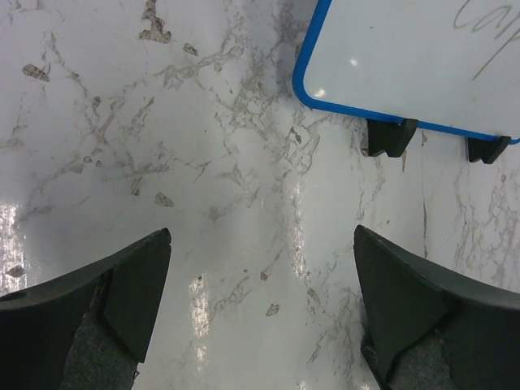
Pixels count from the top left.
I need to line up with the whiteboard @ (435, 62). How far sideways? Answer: Right by 12.3 centimeters.
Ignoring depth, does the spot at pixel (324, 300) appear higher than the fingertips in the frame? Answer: No.
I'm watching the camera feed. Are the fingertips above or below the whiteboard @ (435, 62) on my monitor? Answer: Below.
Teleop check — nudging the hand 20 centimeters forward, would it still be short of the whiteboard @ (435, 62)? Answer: No.
